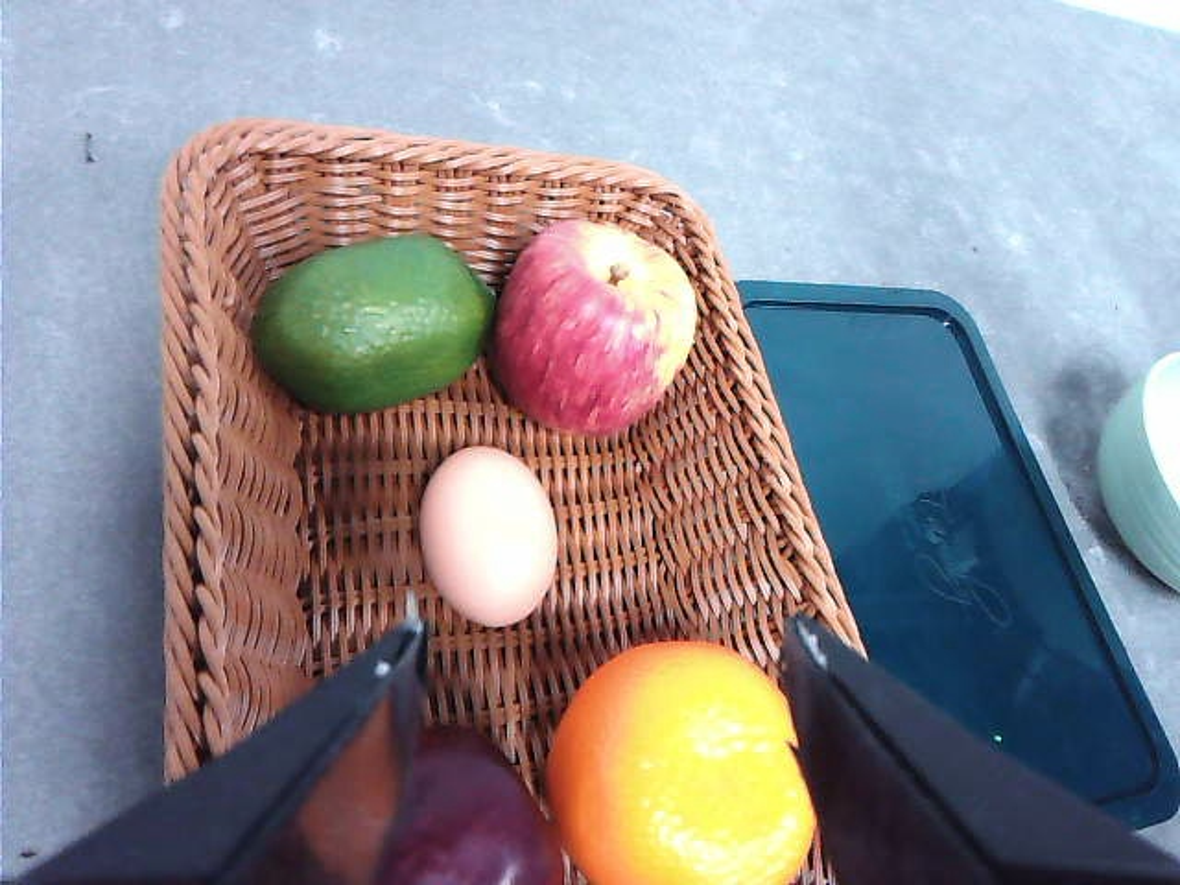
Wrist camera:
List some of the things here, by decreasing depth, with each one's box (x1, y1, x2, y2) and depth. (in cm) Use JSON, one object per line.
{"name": "dark teal tray", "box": [739, 282, 1180, 828], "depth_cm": 38.3}
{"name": "red apple", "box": [492, 221, 697, 435], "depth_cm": 27.5}
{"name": "green avocado", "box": [251, 234, 494, 413], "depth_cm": 26.5}
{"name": "brown wicker basket", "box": [162, 120, 857, 789], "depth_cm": 26.4}
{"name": "egg", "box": [419, 446, 557, 627], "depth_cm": 26.2}
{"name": "orange fruit", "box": [546, 642, 815, 885], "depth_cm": 22.4}
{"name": "dark purple fruit", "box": [380, 726, 564, 885], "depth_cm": 19.9}

